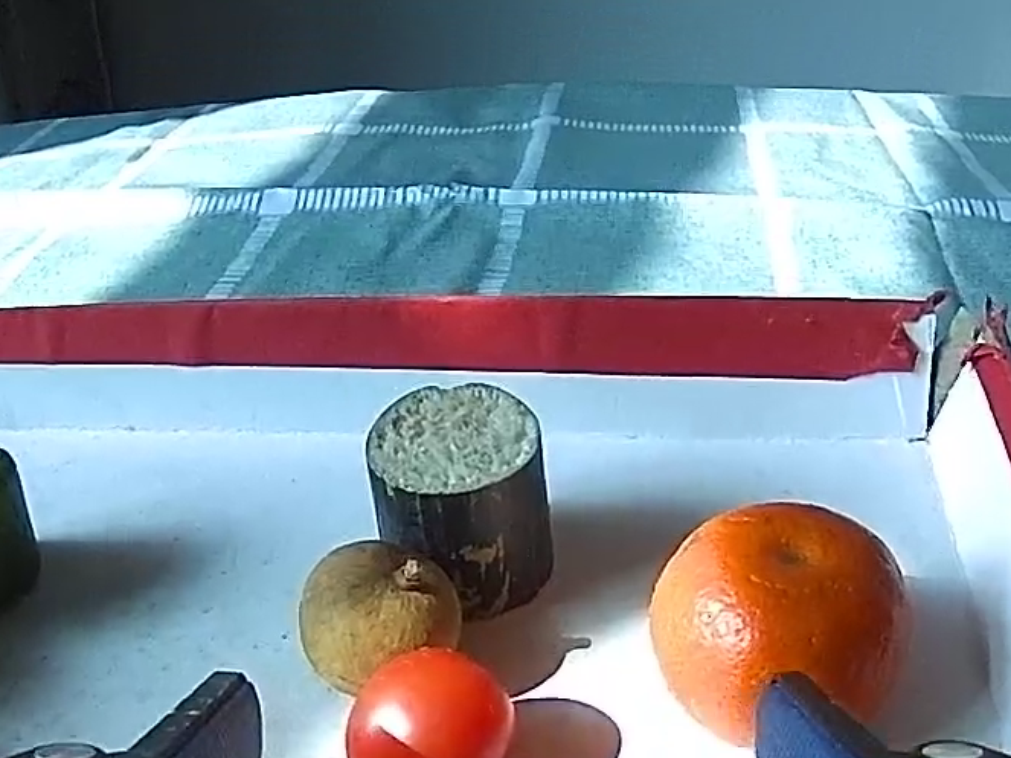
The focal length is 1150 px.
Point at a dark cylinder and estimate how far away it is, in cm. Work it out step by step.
Pixel: (461, 497)
Edges: (447, 386), (471, 620)
Size in pixels = √((471 − 447)² + (620 − 386)²) = 235 px
True size ≈ 4.5 cm
Depth = focal length × true size / size in pixels = 1150 × 4.5 / 235 = 22.0 cm
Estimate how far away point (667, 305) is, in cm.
25.8
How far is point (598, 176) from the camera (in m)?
0.43
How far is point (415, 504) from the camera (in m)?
0.20
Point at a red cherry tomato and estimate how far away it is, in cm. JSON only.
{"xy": [430, 731], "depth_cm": 17.1}
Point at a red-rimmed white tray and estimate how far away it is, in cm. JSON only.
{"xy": [366, 328], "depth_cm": 26.9}
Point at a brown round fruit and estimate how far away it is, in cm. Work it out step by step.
Pixel: (380, 610)
Edges: (301, 641), (445, 575)
Size in pixels = √((445 − 301)² + (641 − 575)²) = 158 px
True size ≈ 2.8 cm
Depth = focal length × true size / size in pixels = 1150 × 2.8 / 158 = 20.4 cm
